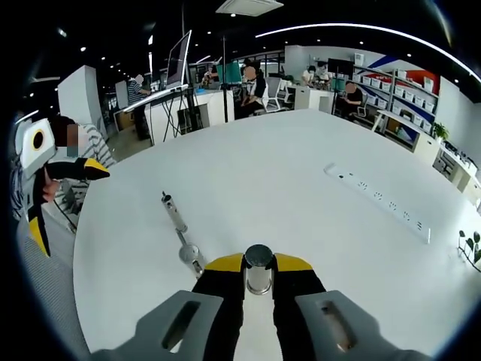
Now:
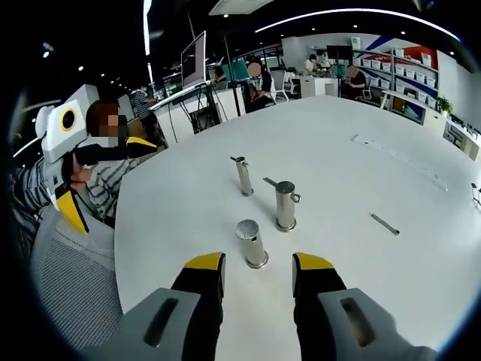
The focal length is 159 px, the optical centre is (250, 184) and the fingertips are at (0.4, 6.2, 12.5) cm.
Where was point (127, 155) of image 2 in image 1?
[86, 176]
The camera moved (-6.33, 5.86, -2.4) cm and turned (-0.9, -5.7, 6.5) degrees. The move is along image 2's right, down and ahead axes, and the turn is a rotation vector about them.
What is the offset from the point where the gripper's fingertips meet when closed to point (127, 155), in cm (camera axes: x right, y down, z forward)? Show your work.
Same point in image 1: (86, 176)
Lens distortion: too large to triangulate
Estimated depth ≈ 16.6 cm
Right of the camera ≈ -16.8 cm
Down from the camera ≈ -4.0 cm
From the fingertips = (right, down, depth) − fingertips = (-16.8, -4.0, 16.6) − (0.4, 6.2, 12.5) = (-17.2, -10.2, 4.1) cm
Is that point where the fingertips would close? no
